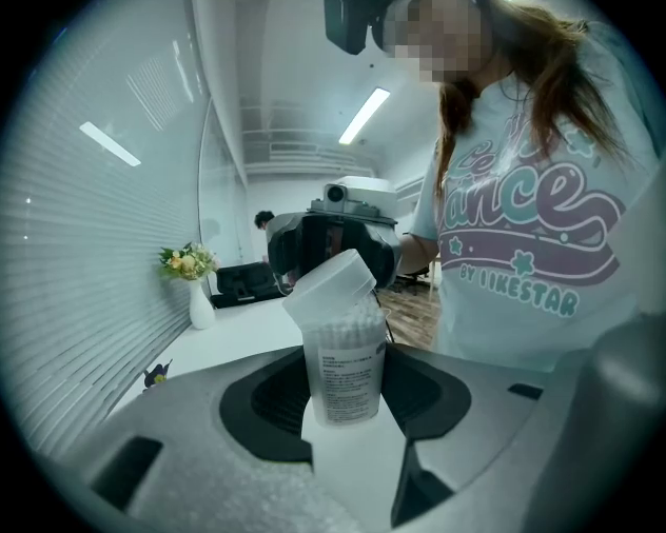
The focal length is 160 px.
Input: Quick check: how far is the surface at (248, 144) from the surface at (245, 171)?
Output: Roughly 558mm
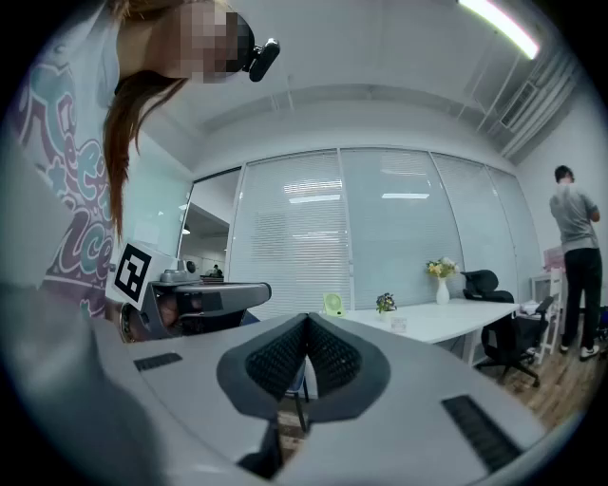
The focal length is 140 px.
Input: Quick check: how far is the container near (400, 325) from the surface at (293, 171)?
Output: Roughly 1531mm
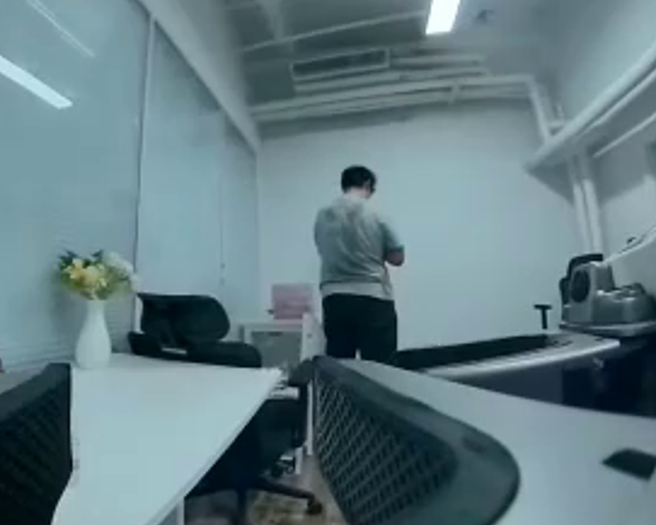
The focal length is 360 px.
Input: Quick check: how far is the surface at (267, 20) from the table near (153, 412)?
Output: Roughly 3311mm
